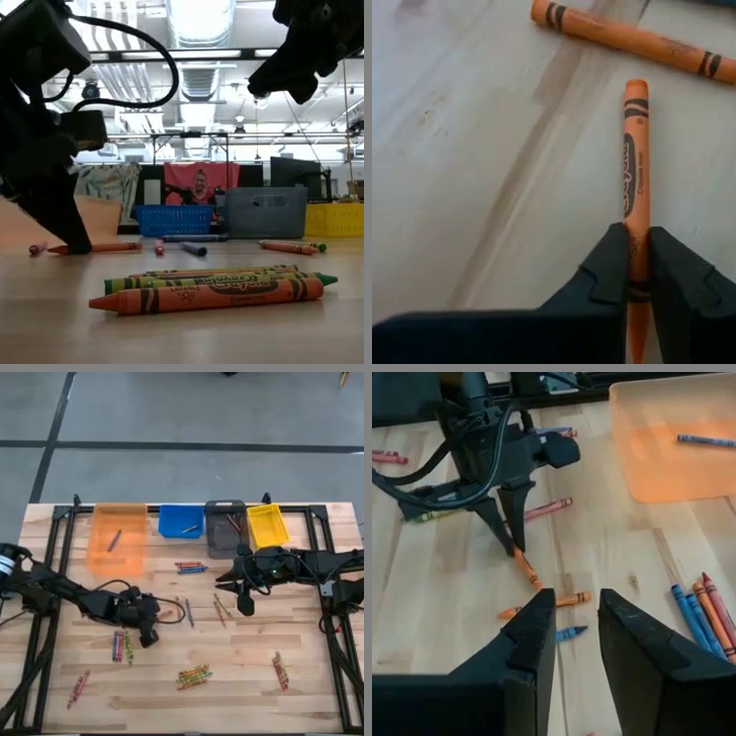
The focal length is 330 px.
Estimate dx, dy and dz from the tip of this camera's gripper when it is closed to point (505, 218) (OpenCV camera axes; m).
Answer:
(-0.043, -0.008, 0.001)

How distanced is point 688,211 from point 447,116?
0.282 ft

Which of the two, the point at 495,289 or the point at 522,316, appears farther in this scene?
the point at 495,289

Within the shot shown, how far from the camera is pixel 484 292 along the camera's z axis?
103mm

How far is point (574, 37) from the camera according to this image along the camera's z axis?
11.8cm

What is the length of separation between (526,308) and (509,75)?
0.253 ft

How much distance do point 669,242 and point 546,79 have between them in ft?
0.23

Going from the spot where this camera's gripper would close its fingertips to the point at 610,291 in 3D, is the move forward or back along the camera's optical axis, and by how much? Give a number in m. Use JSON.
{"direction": "back", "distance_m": 0.043}

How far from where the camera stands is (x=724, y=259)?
96mm

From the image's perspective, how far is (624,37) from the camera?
110 millimetres

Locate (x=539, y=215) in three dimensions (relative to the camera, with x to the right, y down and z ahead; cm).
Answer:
(-0.4, 1.1, 10.6)

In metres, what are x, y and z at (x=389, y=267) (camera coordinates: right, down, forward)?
(-0.049, 0.026, 0.108)

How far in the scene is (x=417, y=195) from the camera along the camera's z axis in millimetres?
112

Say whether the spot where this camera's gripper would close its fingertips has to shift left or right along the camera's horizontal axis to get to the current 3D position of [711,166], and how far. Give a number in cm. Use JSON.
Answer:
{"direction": "right", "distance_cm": 2.4}

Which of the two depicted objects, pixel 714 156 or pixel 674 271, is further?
pixel 714 156

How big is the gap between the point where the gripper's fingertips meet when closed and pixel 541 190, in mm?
36

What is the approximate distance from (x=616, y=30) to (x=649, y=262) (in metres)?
0.08

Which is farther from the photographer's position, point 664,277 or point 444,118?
point 444,118

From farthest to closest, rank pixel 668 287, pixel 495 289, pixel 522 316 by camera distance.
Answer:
pixel 495 289 > pixel 668 287 > pixel 522 316

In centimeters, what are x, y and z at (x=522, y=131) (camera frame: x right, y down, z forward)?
(-1.0, -1.7, 11.2)

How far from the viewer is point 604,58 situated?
0.377ft

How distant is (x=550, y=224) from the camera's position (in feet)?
0.34

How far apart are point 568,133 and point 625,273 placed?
0.179ft

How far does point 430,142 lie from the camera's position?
115 mm

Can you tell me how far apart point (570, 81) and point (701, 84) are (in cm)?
4.6

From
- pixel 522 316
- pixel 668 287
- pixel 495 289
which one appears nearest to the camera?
pixel 522 316

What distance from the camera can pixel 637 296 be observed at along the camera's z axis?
0.301 ft
